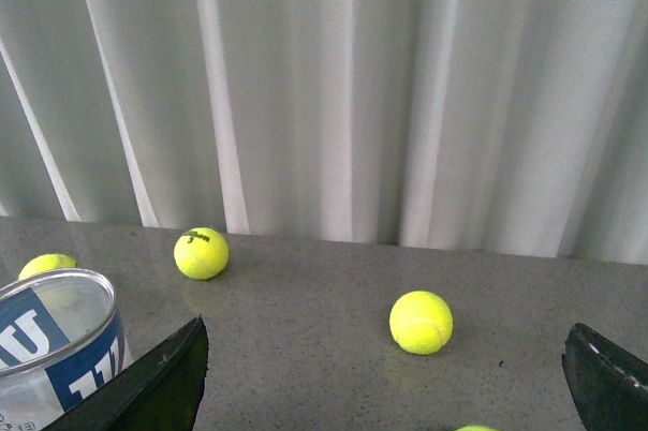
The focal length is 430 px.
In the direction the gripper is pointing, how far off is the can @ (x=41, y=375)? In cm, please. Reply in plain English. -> The approach-axis offset between the TCP and the can @ (x=41, y=375) is 4.5 centimetres.
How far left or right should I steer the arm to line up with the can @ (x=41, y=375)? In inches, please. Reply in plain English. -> To be in line with the can @ (x=41, y=375), the fingertips should slide 5.2 inches to the left.
